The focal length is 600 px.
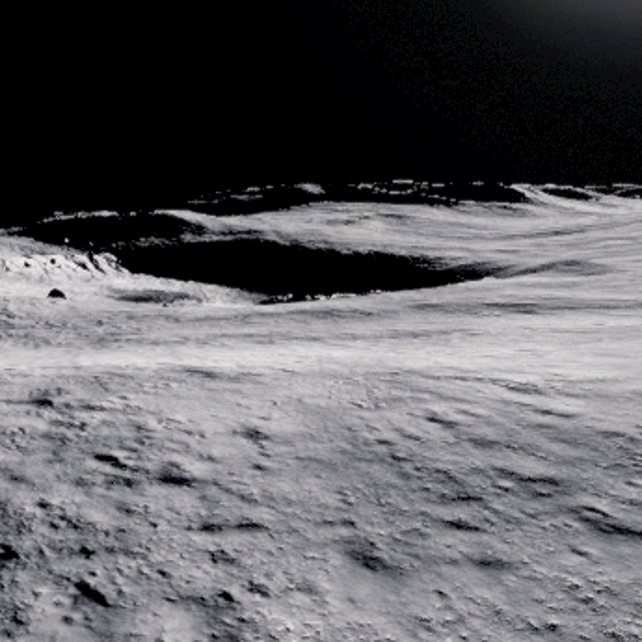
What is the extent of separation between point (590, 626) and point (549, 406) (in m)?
9.60

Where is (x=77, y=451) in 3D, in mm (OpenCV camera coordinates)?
(-5917, 3194, 13885)

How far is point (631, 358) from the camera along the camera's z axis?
24.0 meters

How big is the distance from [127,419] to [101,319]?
47.3 m

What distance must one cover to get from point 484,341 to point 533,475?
24.0m

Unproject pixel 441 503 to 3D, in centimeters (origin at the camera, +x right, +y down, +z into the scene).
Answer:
(219, 340, 1102)

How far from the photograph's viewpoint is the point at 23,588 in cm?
850

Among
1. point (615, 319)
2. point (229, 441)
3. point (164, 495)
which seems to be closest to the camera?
point (164, 495)

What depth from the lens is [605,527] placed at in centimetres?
1006

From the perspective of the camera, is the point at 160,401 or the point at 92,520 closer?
the point at 92,520

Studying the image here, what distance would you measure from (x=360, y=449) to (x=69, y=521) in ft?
21.1

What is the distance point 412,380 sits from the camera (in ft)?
68.2

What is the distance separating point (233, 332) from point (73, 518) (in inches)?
1469

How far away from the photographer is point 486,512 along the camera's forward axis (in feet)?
34.9

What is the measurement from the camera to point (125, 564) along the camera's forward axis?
9115 millimetres

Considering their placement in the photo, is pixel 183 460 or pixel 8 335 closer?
pixel 183 460

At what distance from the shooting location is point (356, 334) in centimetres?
4364

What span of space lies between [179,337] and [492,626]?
40.0 m

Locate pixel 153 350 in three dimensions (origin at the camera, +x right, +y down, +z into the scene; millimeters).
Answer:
(-10573, 1997, 36546)

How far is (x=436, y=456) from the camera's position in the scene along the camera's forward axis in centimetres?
1320

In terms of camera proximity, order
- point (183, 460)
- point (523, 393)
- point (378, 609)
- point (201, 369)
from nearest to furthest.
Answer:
point (378, 609)
point (183, 460)
point (523, 393)
point (201, 369)

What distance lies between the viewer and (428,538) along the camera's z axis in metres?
9.80

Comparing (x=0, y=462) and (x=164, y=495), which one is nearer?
(x=164, y=495)
